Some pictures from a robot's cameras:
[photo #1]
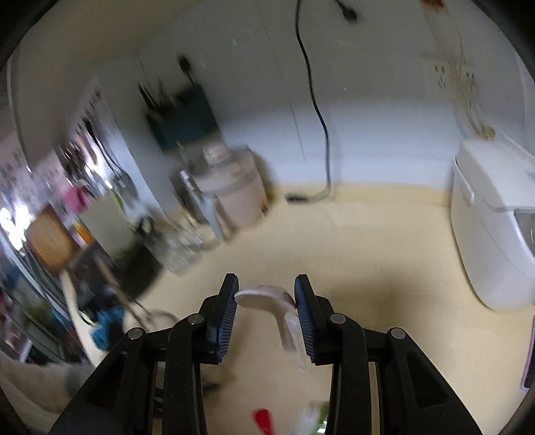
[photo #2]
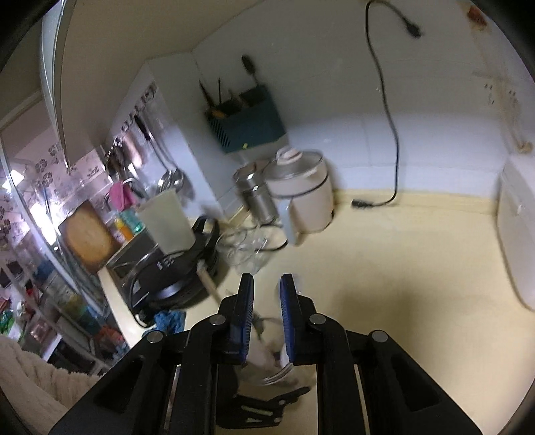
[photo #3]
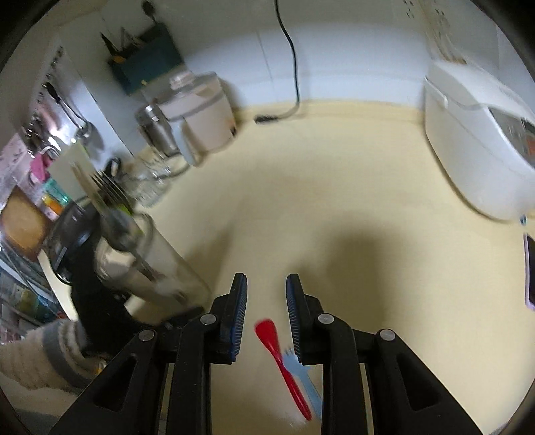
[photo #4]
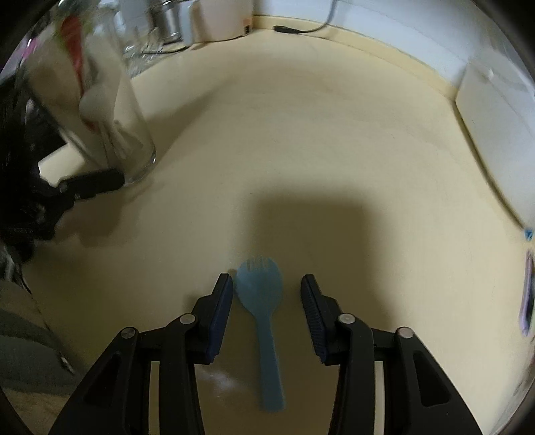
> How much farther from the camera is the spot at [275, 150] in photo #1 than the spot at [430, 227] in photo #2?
15.8cm
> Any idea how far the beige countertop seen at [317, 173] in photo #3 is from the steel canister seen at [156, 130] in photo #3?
47.4cm
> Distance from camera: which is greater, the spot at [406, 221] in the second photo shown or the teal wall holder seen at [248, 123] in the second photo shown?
the teal wall holder seen at [248, 123] in the second photo shown
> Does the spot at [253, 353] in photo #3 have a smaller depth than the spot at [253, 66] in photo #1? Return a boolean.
true
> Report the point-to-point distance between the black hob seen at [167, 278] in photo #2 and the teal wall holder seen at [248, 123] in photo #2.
46.7cm
